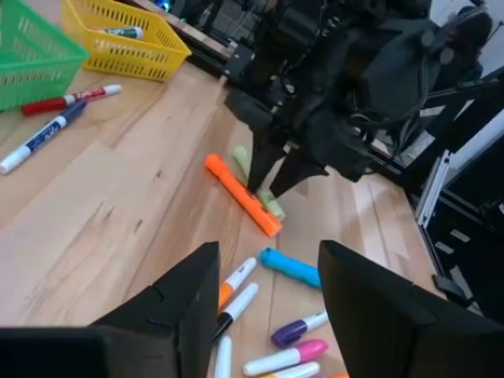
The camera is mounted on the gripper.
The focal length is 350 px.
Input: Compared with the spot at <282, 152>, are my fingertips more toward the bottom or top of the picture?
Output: The fingertips are nearer the bottom of the picture than the spot at <282, 152>.
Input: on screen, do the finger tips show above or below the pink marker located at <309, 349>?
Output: The finger tips appear above the pink marker located at <309, 349> in the frame.
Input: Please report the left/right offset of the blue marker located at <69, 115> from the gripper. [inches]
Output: Roughly 7.3 in left for the blue marker located at <69, 115>.
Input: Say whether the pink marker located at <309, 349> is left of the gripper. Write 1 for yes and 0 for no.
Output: 0
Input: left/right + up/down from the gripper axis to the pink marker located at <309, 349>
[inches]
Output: The in-plane displacement from the gripper axis to the pink marker located at <309, 349> amounts to 1.8 in right and 6.4 in down.
